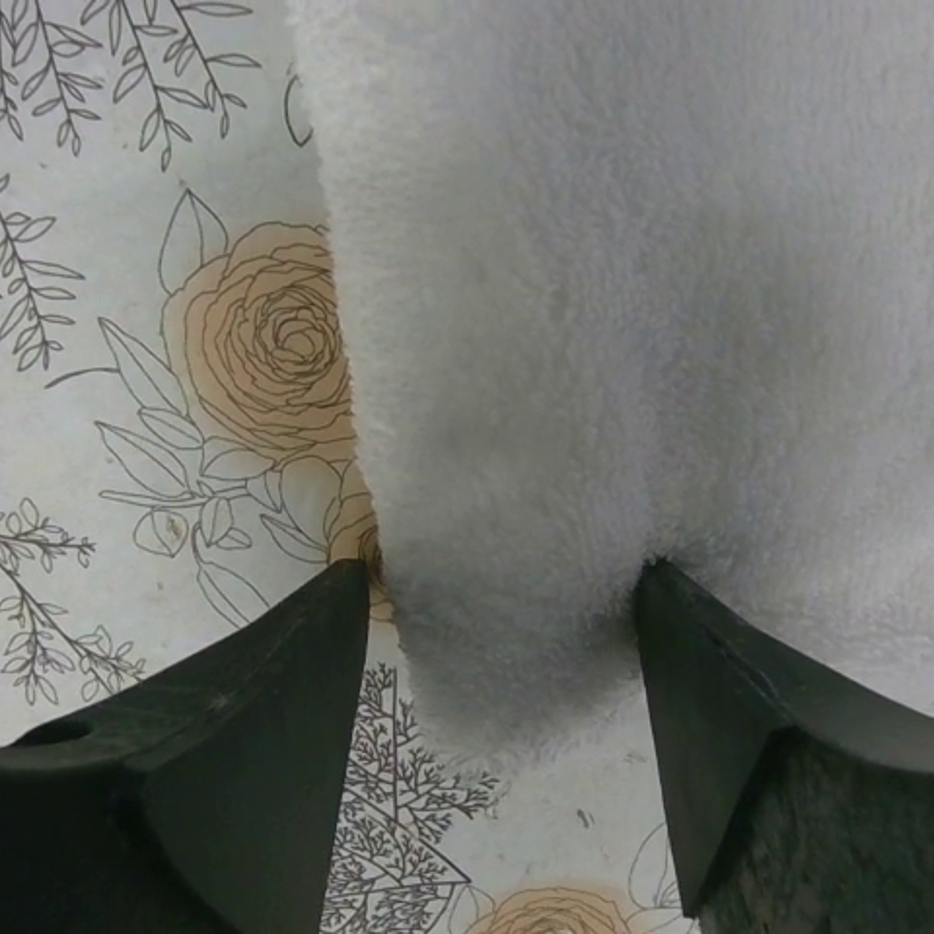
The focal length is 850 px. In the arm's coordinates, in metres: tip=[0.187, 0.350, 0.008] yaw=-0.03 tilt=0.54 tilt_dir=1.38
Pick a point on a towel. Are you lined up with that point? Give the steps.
Towel: pixel (831, 277)
Where the gripper would land: (499, 574)
Offset right in the image ≈ 0.049 m
Offset up in the image ≈ 0.053 m
Image right, in the arm's axes = (cos(yaw), sin(yaw)) = (cos(-0.03), sin(-0.03)) = (1.000, -0.030)
Image up, in the arm's axes = (-sin(yaw), cos(yaw)) = (0.030, 1.000)
Move = offset right × image right + offset up × image up = 0.049 × (1.000, -0.030) + 0.053 × (0.030, 1.000) = (0.051, 0.052) m
New position = tip + move = (0.187, 0.350) + (0.051, 0.052) = (0.238, 0.402) m
Distance to move = √(0.051² + 0.052²) = 0.073 m
Lined up (within 0.02 m)? 0.073 ≥ 0.02, so no
